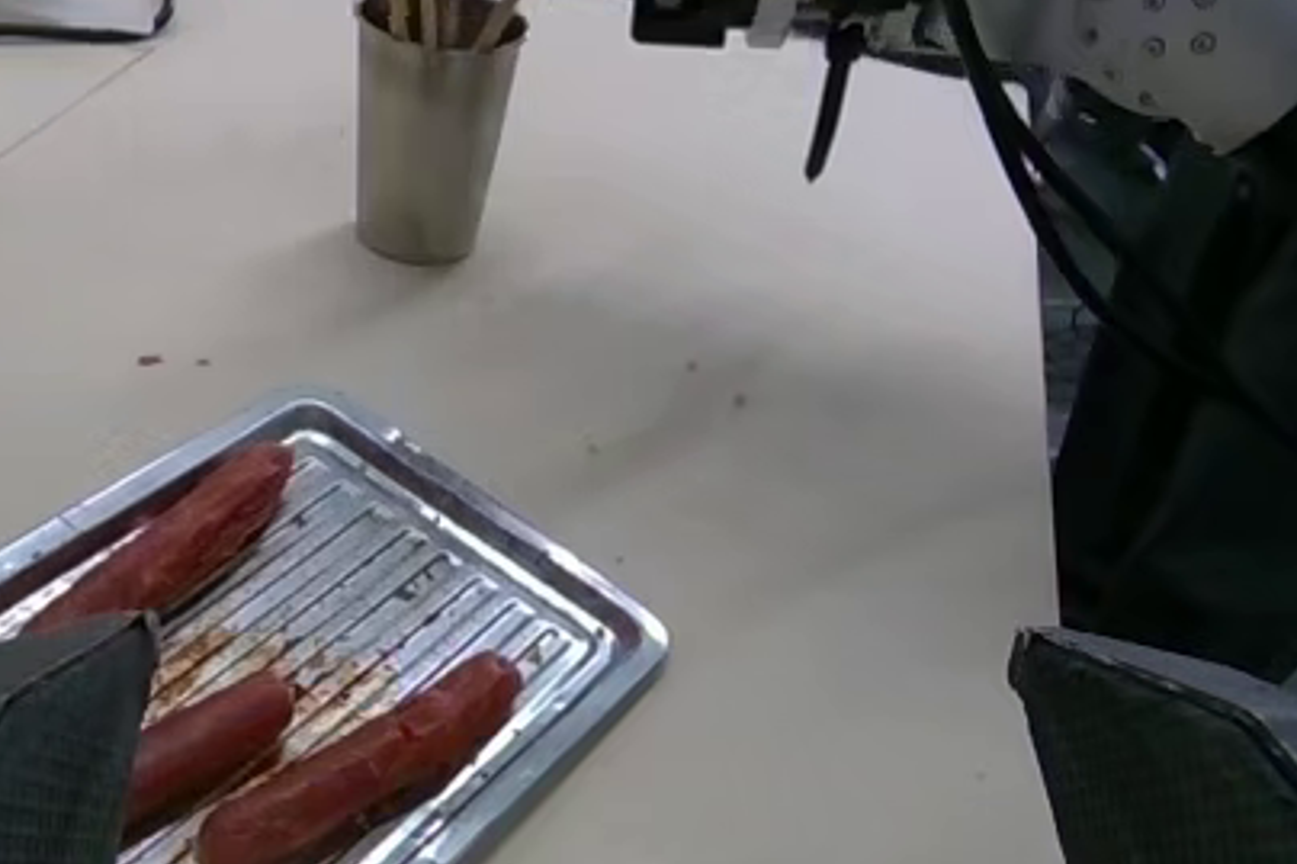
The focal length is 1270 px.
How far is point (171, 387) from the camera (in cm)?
39.2
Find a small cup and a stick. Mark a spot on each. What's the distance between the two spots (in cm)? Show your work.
Small cup: pixel (431, 107), depth ~ 42.8 cm
Stick: pixel (512, 1), depth ~ 41.7 cm
Difference in the image plane ~ 4.2 cm
Depth difference = 42.8 - 41.7 = 1.1 cm
Straight-line distance = sqrt(difference in the image plane**2 + depth difference**2) = sqrt(4.2**2 + 1.1**2) = 4.3 cm
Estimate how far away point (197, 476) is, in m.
0.357
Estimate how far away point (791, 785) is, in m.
0.305
